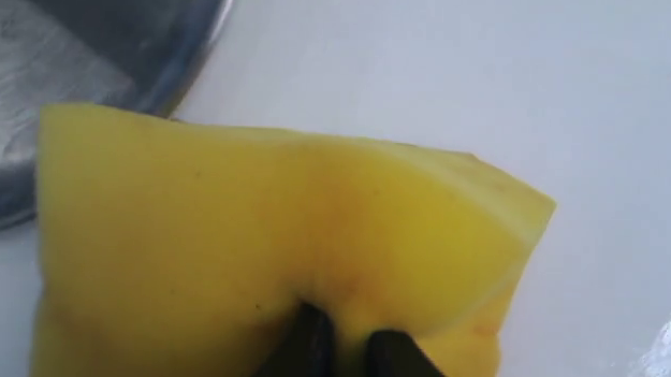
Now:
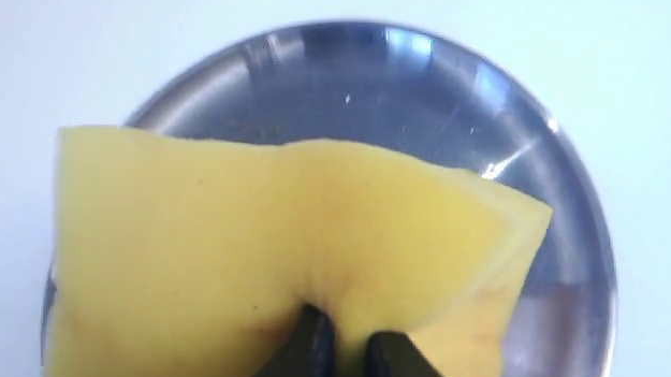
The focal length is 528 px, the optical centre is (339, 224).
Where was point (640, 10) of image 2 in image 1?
out of view
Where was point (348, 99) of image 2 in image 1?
out of view
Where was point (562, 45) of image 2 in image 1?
out of view
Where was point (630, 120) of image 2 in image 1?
out of view
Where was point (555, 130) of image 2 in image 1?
out of view
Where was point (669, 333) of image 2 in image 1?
out of view
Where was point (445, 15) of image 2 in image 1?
out of view
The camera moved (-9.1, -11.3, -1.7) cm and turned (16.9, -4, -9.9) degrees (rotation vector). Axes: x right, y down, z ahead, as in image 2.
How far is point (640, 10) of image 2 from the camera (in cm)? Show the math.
In image 1: out of view, so can't triangulate
Estimated depth ≈ 23.7 cm
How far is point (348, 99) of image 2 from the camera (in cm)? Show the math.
In image 1: out of view, so can't triangulate
Estimated depth ≈ 25.5 cm
